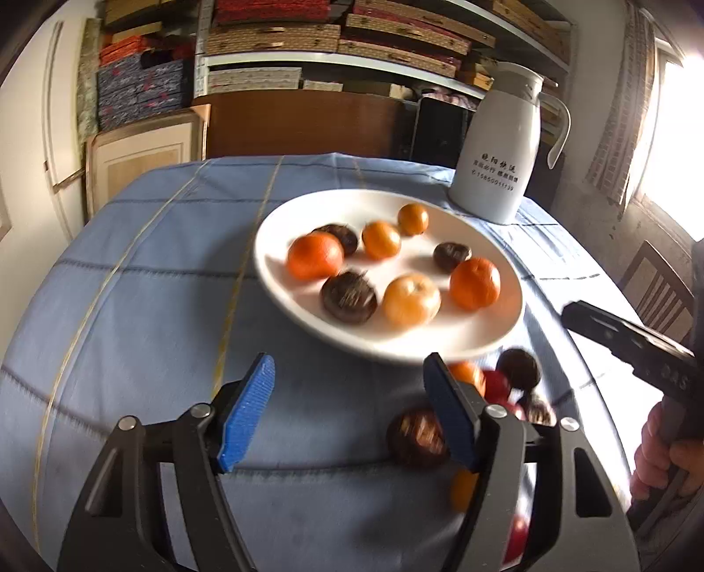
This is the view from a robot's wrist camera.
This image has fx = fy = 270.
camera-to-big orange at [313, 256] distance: 20 cm
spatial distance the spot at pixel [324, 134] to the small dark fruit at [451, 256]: 97 cm
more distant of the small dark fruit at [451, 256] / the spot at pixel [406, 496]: the small dark fruit at [451, 256]
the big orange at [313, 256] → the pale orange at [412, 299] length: 8 cm
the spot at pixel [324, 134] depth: 99 cm
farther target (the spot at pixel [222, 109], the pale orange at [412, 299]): the spot at pixel [222, 109]
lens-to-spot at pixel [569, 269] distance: 35 cm
